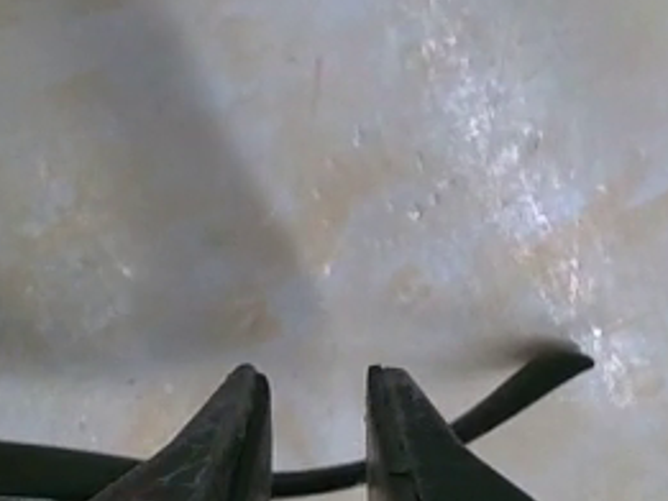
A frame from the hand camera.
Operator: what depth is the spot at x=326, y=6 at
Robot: 17.0 centimeters.
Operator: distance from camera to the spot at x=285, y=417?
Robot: 18.8 centimeters.
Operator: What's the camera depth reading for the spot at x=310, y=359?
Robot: 18.5 centimeters.
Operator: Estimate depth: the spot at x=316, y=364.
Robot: 18.6 centimeters.
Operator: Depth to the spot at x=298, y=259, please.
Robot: 18.0 centimeters.
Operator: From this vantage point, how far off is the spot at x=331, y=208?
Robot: 17.8 centimeters.
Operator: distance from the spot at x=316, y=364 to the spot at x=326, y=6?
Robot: 6.4 centimeters.
